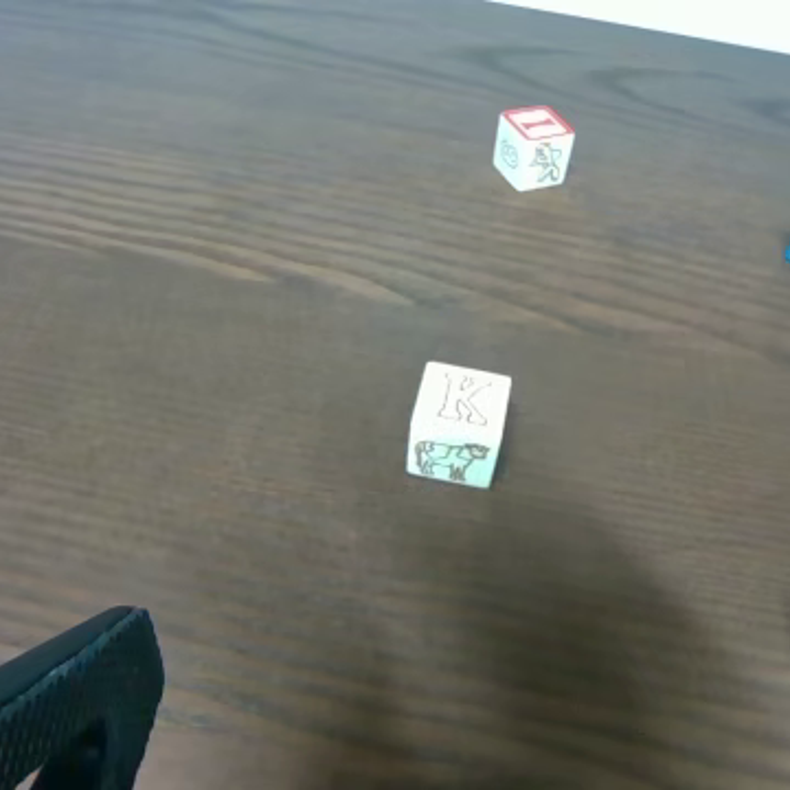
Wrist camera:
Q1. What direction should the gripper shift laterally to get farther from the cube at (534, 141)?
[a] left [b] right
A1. a

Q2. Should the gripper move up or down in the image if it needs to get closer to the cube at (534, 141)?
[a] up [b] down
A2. a

